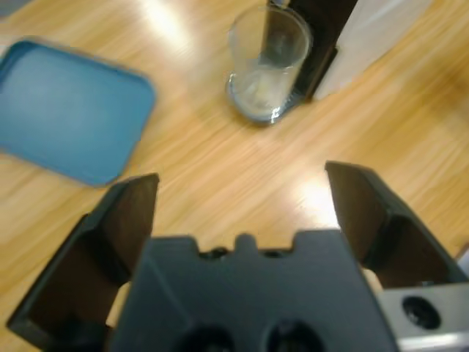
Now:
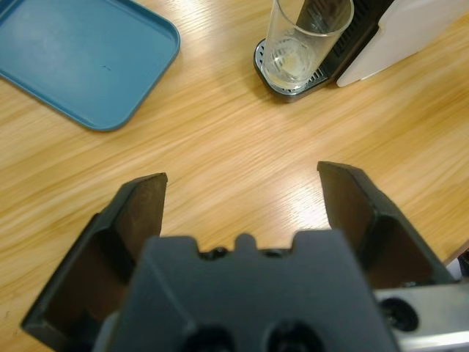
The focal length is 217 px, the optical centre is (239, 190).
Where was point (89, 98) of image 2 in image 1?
[83, 157]
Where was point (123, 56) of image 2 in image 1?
[109, 111]
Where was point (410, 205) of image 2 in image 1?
[413, 202]
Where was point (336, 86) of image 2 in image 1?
[314, 100]
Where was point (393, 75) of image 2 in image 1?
[372, 76]
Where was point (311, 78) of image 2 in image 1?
[288, 98]
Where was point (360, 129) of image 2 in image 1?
[347, 136]
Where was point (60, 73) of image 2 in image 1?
[54, 138]
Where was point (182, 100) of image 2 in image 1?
[169, 142]
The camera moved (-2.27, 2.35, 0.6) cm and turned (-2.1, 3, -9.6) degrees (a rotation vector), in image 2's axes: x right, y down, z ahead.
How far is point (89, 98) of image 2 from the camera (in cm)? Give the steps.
Match in image 1: (83, 157)
Lens distortion: small
Without the rotation = (83, 157) rotated by (2.1, -3, 9.6) degrees = (73, 119)
Parallax in y = 119 - 98 = 21 px
Pixels from centre = 119 - 190 = -71 px
Depth = (focal length × move down - pixels from centre × move ahead) / parallax = (217 × 2.35 - (-71) × 0.6) / 21 = (509.95 - (-42.6)) / 21 = 552.55 / 21 = 26.3 cm
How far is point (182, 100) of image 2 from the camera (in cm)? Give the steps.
Match in image 1: (169, 142)
Lens distortion: small
Without the rotation = (169, 142) rotated by (2.1, -3, 9.6) degrees = (166, 120)
Parallax in y = 120 - 100 = 20 px
Pixels from centre = 120 - 190 = -70 px
Depth = (focal length × move down - pixels from centre × move ahead) / parallax = (217 × 2.35 - (-70) × 0.6) / 20 = (509.95 - (-42)) / 20 = 551.95 / 20 = 27.6 cm
